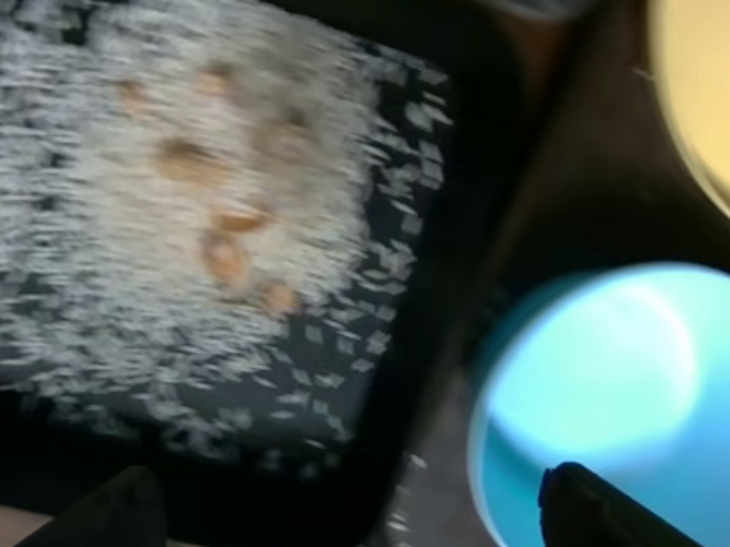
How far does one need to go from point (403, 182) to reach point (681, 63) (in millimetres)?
108

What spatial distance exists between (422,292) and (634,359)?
0.093 metres

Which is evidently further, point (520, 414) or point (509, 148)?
point (520, 414)

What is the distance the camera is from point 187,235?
0.207m

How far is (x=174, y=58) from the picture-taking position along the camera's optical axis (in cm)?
19.7

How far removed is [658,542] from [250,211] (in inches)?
6.43

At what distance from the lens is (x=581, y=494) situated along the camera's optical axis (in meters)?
0.083

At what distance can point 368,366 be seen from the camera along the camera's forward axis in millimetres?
230

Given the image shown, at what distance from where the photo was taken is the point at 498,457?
0.784 feet

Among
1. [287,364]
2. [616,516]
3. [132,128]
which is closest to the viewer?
[616,516]

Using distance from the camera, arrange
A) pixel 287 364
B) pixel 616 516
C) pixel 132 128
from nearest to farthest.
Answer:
1. pixel 616 516
2. pixel 132 128
3. pixel 287 364

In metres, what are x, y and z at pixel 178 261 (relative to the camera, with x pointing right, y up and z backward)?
(-0.066, 0.004, -0.210)

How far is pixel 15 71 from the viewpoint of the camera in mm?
193

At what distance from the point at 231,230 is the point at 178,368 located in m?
0.057

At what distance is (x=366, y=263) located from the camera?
8.73 inches

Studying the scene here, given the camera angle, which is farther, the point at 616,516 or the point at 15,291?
the point at 15,291

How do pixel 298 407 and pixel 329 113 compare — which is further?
pixel 298 407

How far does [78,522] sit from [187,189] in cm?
14.5

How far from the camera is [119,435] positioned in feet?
0.731

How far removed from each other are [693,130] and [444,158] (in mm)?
94

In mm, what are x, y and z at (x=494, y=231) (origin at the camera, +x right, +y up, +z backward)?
(47, 15, -223)

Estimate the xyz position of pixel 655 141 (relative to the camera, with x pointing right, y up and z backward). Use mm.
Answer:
(107, 49, -226)

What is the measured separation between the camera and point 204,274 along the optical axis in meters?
0.211
